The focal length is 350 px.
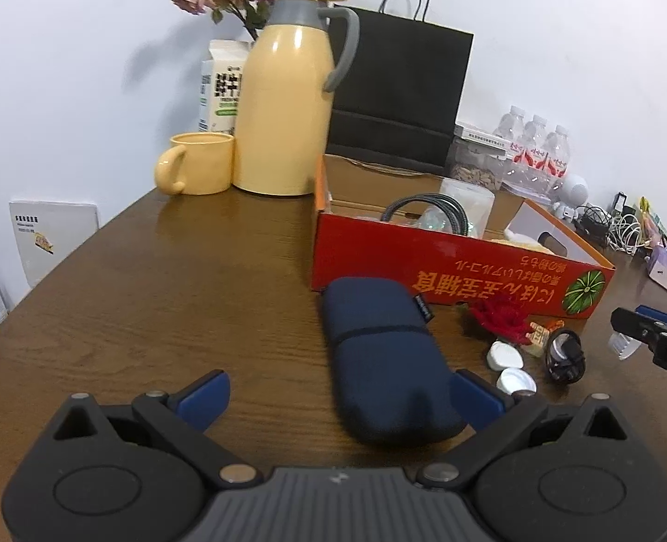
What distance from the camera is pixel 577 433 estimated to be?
0.063 m

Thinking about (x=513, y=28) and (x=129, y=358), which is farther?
(x=513, y=28)

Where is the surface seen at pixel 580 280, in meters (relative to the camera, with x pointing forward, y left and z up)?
(0.288, -0.251, -0.007)

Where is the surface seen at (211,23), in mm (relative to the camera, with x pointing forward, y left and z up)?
(557, 258, 521)

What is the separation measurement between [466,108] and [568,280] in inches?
19.74

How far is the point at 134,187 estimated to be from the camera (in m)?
0.735

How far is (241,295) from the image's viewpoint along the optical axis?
0.892ft

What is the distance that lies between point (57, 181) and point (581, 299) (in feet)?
3.773

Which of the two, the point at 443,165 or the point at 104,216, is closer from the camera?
the point at 443,165

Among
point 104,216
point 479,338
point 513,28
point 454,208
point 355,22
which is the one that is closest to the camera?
point 479,338

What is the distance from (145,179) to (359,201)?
0.561 m

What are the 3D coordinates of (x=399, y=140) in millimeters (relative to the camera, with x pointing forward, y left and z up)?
(575, -115, 232)

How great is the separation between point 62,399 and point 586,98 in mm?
1012

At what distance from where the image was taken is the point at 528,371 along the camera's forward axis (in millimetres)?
236

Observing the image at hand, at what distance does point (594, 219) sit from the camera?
662 millimetres

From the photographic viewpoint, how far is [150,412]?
7.9cm

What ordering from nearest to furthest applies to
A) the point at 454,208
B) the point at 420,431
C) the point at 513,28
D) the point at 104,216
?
the point at 420,431 → the point at 454,208 → the point at 513,28 → the point at 104,216

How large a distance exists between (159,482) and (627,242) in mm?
988

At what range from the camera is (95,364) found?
0.592 ft

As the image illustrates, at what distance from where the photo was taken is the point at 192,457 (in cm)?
6.2

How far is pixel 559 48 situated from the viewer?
54.0cm

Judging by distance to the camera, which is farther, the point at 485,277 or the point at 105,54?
the point at 105,54

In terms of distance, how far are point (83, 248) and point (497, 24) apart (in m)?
0.823
